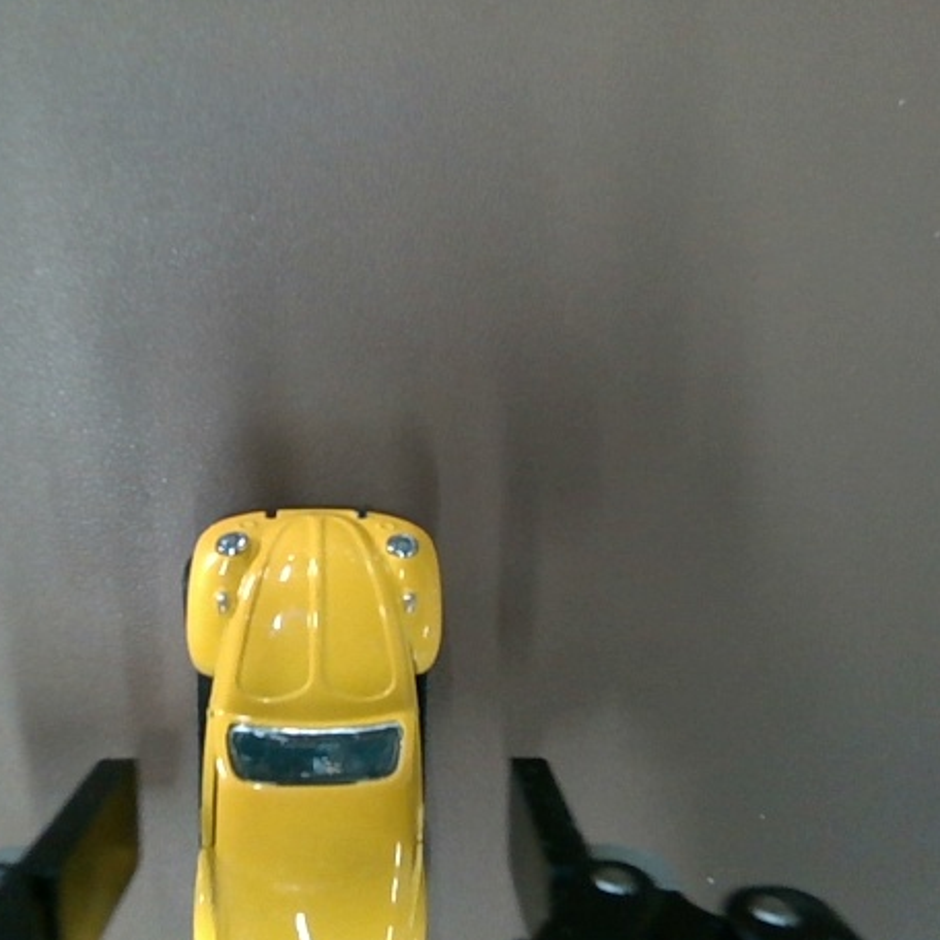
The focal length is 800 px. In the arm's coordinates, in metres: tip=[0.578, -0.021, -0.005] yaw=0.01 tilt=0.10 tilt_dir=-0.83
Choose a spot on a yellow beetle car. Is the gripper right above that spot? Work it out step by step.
Yellow beetle car: at (310, 747)
Going straight down, the gripper lands at: (323, 787)
Offset right in the picture ≈ -0.002 m
Offset up in the picture ≈ 0.025 m
Picture right, in the arm's axes = (cos(yaw), sin(yaw)) = (cos(0.01), sin(0.01)) = (1.000, 0.010)
Picture up, in the arm's axes = (-sin(yaw), cos(yaw)) = (-0.010, 1.000)
Move = offset right × picture right + offset up × picture up = -0.002 × (1.000, 0.010) + 0.025 × (-0.010, 1.000) = (-0.002, 0.025) m
Goal = tip + move = (0.578, -0.021) + (-0.002, 0.025) = (0.576, 0.004) m
Length of the move = √((-0.002)² + 0.025²) = 0.025 m
Lined up (within 0.02 m)? 0.025 ≥ 0.02, so no
